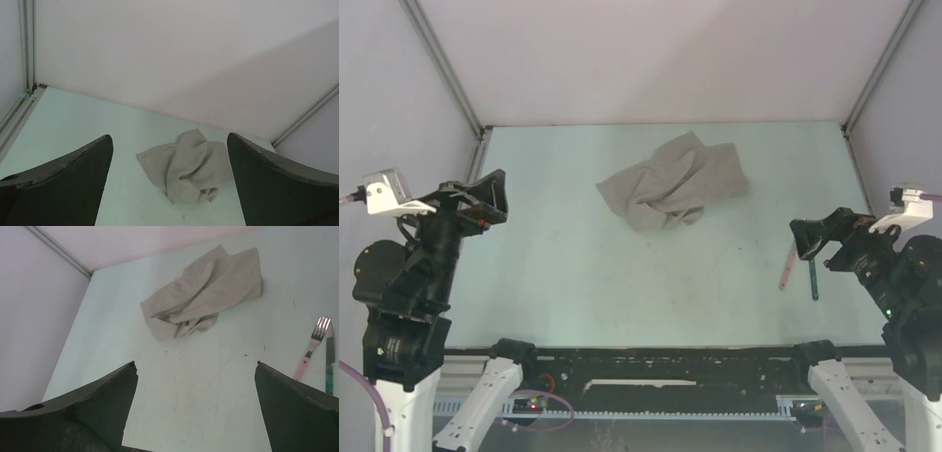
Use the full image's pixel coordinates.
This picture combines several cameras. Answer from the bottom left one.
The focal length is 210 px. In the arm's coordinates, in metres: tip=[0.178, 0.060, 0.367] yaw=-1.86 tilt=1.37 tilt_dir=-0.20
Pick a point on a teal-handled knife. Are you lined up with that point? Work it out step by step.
Teal-handled knife: at (329, 362)
Spot straight below the gripper: (264, 419)
Gap right in the image: about 0.151 m
Gap up in the image: about 0.107 m
Image right, in the arm's axes = (cos(yaw), sin(yaw)) = (cos(-1.86), sin(-1.86)) = (-0.285, -0.958)
Image up, in the arm's axes = (-sin(yaw), cos(yaw)) = (0.958, -0.285)
Move = gap right * image right + gap up * image up = 0.151 * (-0.285, -0.958) + 0.107 * (0.958, -0.285) = (0.059, -0.175) m
Goal = tip + move = (0.178, 0.060) + (0.059, -0.175) = (0.237, -0.115) m
Distance to move = sqrt(0.059^2 + (-0.175)^2) = 0.185 m
Lined up (within 0.02 m)? 0.185 >= 0.02, so no
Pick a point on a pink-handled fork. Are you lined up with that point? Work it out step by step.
Pink-handled fork: at (310, 352)
Spot straight below the gripper: (264, 419)
Gap right in the image: about 0.120 m
Gap up in the image: about 0.137 m
Image right, in the arm's axes = (cos(yaw), sin(yaw)) = (cos(-1.86), sin(-1.86)) = (-0.285, -0.958)
Image up, in the arm's axes = (-sin(yaw), cos(yaw)) = (0.958, -0.285)
Move = gap right * image right + gap up * image up = 0.120 * (-0.285, -0.958) + 0.137 * (0.958, -0.285) = (0.097, -0.154) m
Goal = tip + move = (0.178, 0.060) + (0.097, -0.154) = (0.275, -0.094) m
Distance to move = sqrt(0.097^2 + (-0.154)^2) = 0.182 m
Lined up (within 0.02 m)? 0.182 >= 0.02, so no
